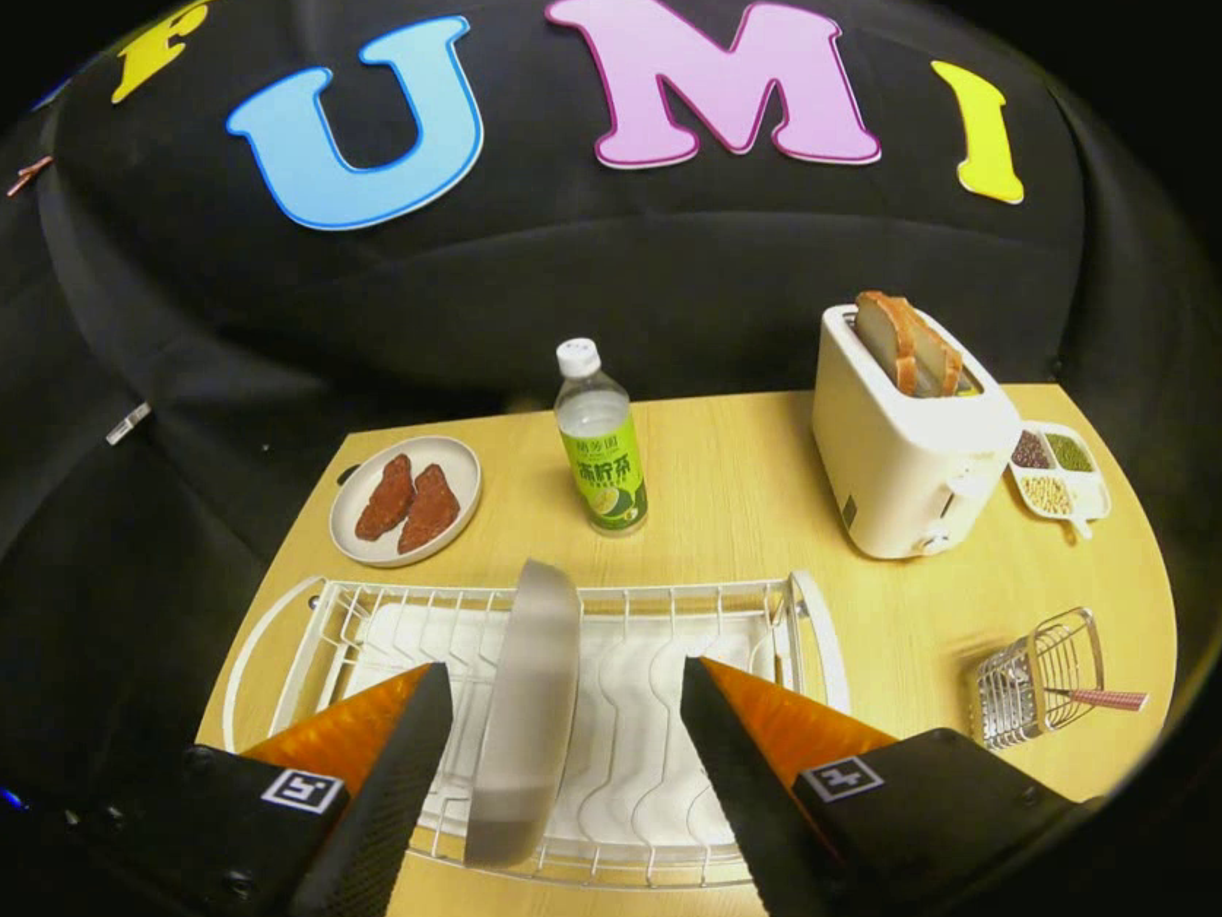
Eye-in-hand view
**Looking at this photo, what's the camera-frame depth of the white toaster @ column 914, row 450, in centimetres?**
26.4 centimetres

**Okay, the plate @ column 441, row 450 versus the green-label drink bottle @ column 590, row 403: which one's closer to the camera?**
The green-label drink bottle

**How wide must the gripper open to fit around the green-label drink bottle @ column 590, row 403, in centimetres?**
5.5 centimetres

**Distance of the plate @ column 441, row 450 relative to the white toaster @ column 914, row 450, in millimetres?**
520 millimetres

